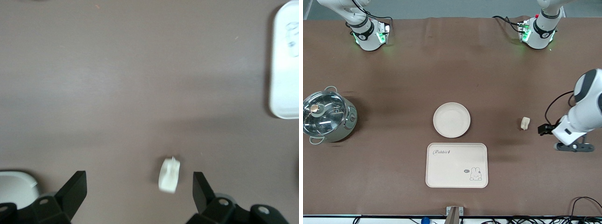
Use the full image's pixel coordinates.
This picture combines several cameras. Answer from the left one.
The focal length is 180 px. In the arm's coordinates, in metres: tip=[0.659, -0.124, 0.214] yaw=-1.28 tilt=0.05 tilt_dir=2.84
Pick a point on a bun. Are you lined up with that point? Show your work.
Bun: at (168, 175)
Spot straight below the gripper: (149, 129)
Gap right in the image ≈ 0.040 m
Gap up in the image ≈ -0.090 m
Image right, in the arm's axes = (cos(yaw), sin(yaw)) = (cos(-1.28), sin(-1.28)) = (0.287, -0.958)
Image up, in the arm's axes = (-sin(yaw), cos(yaw)) = (0.958, 0.287)
Move = gap right × image right + gap up × image up = 0.040 × (0.287, -0.958) + (-0.090) × (0.958, 0.287) = (-0.075, -0.064) m
New position = tip + move = (0.659, -0.124) + (-0.075, -0.064) = (0.584, -0.188) m
Distance to move = √((-0.075)² + (-0.064)²) = 0.099 m
Lined up (within 0.02 m)? 0.099 ≥ 0.02, so no
